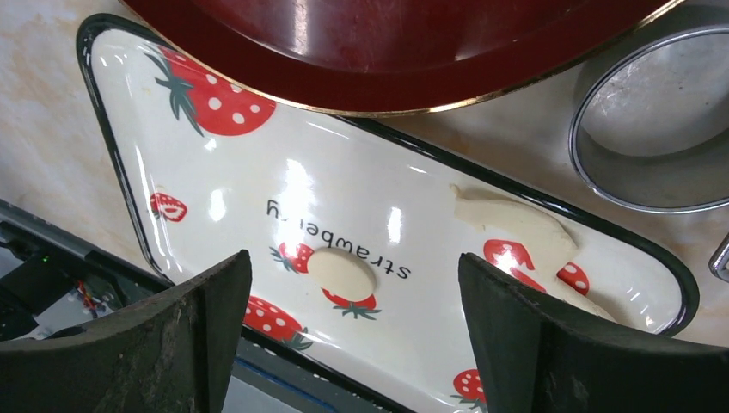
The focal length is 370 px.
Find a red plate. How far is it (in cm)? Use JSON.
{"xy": [365, 58], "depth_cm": 16.8}
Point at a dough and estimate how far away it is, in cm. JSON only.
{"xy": [340, 271], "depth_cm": 26.5}
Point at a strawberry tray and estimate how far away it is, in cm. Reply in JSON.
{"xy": [256, 175], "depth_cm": 24.3}
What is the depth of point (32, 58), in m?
0.264
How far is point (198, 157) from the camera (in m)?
0.255
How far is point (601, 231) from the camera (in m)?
0.158
